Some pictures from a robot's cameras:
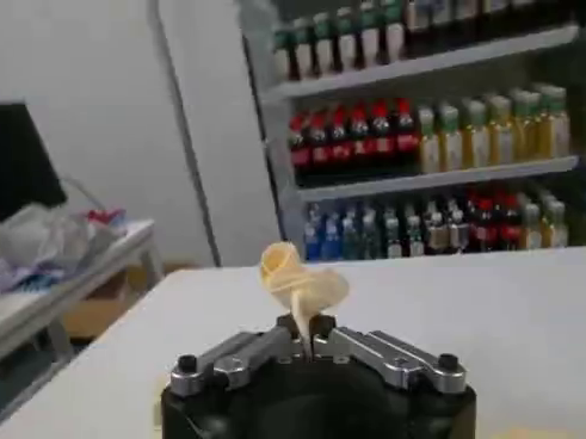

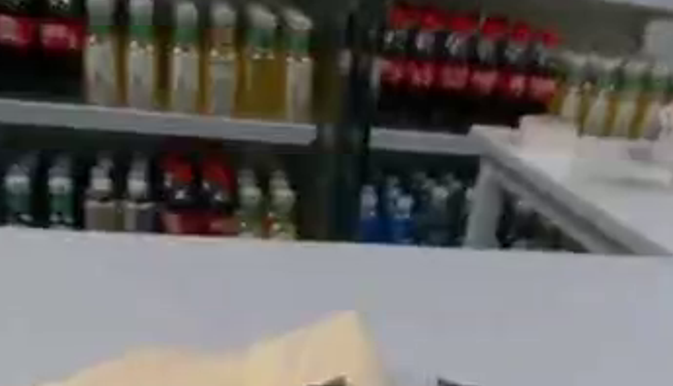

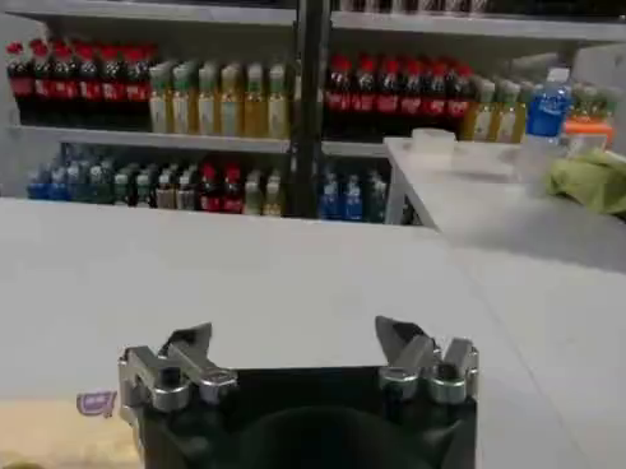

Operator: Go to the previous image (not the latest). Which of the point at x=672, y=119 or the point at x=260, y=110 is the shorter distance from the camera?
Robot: The point at x=672, y=119
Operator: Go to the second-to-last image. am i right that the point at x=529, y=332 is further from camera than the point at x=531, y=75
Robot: Nope
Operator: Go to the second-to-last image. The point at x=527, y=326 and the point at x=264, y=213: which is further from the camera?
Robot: The point at x=264, y=213
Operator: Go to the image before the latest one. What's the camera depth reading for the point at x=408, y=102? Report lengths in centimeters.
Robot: 136 cm
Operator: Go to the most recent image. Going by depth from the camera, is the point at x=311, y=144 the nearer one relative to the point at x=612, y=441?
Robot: Nope
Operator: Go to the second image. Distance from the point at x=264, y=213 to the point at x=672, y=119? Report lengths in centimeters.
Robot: 78 cm
